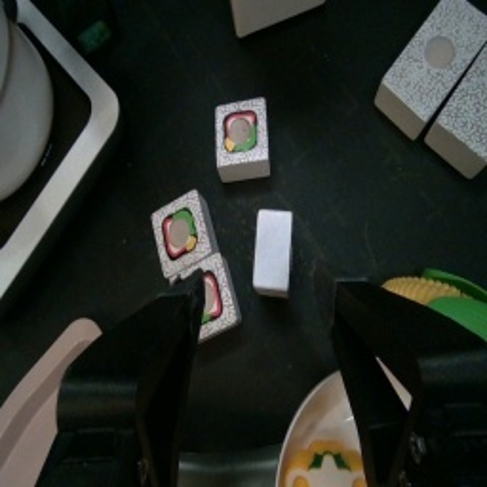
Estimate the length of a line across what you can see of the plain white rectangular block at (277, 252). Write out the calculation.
Physical size ≈ 2.0 cm
Opposite edges: (256, 252), (290, 253)
Apparent size = √((290 - 256)² + (253 - 252)²) = 34 px
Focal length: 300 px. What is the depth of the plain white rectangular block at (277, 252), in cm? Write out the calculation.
Distance = focal length × physical size / apparent size = 300 × 2.0 / 34 = 17.6 cm
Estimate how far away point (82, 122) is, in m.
0.230
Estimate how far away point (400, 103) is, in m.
0.201
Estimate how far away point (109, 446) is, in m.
0.068
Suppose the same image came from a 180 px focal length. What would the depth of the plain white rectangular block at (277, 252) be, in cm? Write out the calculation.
Distance = focal length × physical size / apparent size = 180 × 2.0 / 34 = 10.6 cm
